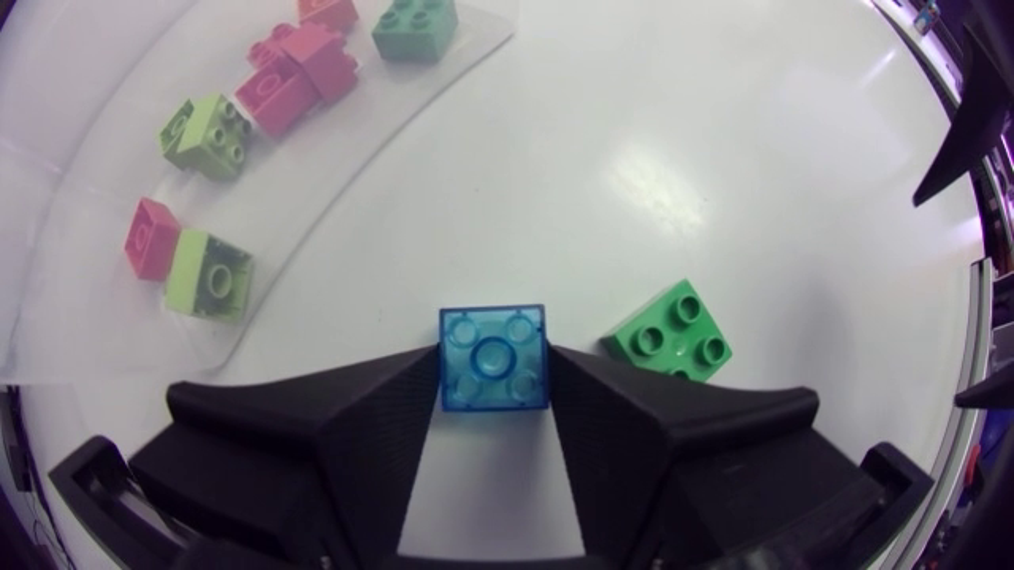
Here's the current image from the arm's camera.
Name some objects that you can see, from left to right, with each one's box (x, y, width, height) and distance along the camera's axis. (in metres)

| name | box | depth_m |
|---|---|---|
| teal toy brick | [158, 95, 94, 85] | 0.119 |
| lime green toy brick | [165, 230, 89, 93] | 0.103 |
| red toy brick | [236, 57, 84, 79] | 0.128 |
| red toy brick | [247, 24, 48, 46] | 0.140 |
| red toy brick | [279, 22, 77, 81] | 0.124 |
| teal toy brick | [372, 0, 86, 62] | 0.137 |
| teal toy brick | [602, 280, 130, 102] | 0.099 |

